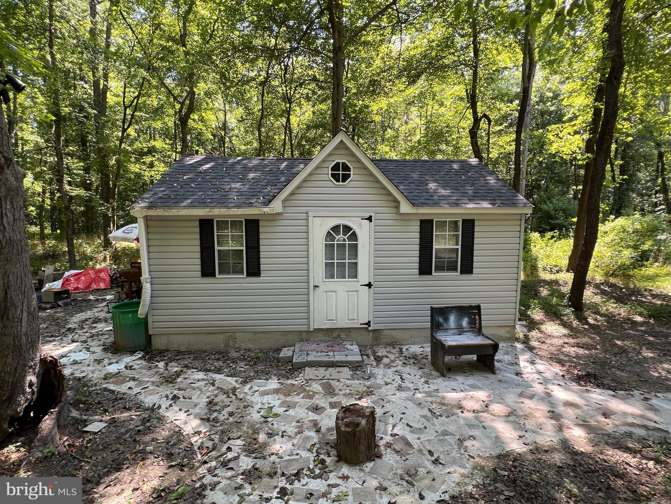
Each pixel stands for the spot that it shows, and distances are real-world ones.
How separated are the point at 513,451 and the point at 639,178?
92.6 feet

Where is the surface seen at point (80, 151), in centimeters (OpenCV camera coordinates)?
(-1230, -487, 1501)

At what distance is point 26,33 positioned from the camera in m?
10.0

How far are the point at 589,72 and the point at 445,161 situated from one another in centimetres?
540

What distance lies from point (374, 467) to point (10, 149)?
5505 mm

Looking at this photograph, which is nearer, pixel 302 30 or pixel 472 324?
pixel 472 324

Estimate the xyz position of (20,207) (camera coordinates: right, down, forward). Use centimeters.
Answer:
(-373, -53, 368)

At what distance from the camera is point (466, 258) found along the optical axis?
7.24m

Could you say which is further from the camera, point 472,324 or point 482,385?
point 472,324

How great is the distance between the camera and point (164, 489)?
3123 millimetres

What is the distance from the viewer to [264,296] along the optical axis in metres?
6.87

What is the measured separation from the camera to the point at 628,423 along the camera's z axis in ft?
13.8

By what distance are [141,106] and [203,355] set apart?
51.0 feet

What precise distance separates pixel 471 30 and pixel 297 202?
36.5ft

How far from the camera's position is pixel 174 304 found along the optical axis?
673 centimetres

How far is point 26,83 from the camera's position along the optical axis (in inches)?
424

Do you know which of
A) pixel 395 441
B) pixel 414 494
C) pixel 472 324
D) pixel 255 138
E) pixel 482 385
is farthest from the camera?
pixel 255 138

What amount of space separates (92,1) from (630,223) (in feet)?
93.3

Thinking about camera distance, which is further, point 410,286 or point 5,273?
point 410,286

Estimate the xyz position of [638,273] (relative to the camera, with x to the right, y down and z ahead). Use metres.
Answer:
(11.53, 0.80, 11.83)

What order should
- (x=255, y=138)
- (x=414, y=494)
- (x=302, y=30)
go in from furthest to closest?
(x=255, y=138) > (x=302, y=30) > (x=414, y=494)

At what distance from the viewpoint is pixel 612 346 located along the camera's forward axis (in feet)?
23.2

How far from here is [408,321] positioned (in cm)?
724
